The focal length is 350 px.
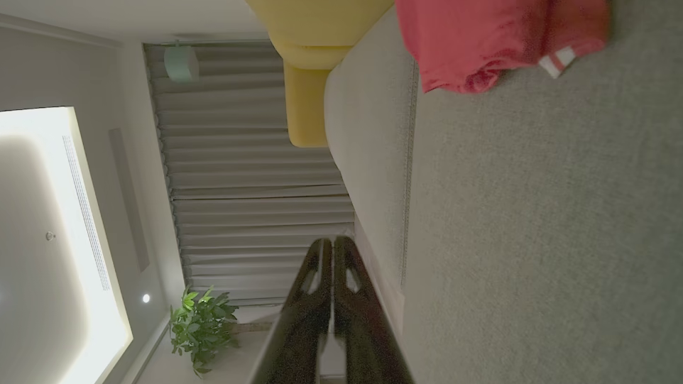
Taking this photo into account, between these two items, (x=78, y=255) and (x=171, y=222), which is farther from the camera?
(x=171, y=222)

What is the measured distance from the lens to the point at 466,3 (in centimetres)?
18.4

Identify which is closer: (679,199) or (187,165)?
(679,199)

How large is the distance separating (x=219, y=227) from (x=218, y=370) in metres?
1.51

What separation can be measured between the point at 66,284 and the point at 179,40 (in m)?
2.31

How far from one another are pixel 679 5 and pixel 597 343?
0.12 m

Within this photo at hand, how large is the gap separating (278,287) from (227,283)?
61.2cm

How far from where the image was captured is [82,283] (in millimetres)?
2742

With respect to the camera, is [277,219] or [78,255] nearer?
[78,255]

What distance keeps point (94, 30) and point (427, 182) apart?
3.25 meters

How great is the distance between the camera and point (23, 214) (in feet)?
7.39

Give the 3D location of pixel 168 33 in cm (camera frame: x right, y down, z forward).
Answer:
(-140.0, -128.6, 286.9)

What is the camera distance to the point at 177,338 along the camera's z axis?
3.13 metres

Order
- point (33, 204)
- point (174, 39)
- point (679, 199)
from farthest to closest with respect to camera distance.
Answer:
point (174, 39) > point (33, 204) > point (679, 199)

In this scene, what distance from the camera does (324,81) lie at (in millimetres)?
2702

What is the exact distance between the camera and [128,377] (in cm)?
295.4

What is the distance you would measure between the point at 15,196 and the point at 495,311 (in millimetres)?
3036

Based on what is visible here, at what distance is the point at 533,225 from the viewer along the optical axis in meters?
0.18

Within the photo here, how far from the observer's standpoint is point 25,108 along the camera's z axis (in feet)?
7.28

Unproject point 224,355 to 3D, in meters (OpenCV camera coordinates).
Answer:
(-1.173, 1.648, 3.342)

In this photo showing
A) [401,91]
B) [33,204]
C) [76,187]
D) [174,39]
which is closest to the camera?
[401,91]

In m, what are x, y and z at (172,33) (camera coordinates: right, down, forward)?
(-1.404, -1.311, 2.940)

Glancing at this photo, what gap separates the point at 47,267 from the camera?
2.41 m
